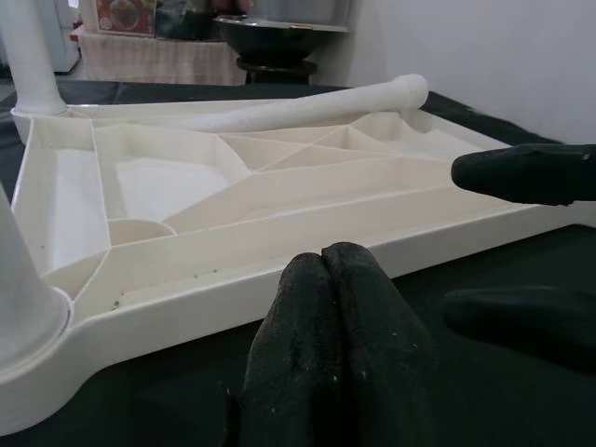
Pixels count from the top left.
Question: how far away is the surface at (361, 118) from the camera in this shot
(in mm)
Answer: 515 mm

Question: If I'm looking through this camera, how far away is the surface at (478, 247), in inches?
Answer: 11.5 in

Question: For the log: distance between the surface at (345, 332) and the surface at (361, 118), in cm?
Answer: 48.2 cm

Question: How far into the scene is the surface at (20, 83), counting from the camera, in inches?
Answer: 16.8 in

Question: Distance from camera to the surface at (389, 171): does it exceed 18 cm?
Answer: yes

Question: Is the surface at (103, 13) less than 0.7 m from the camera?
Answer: no

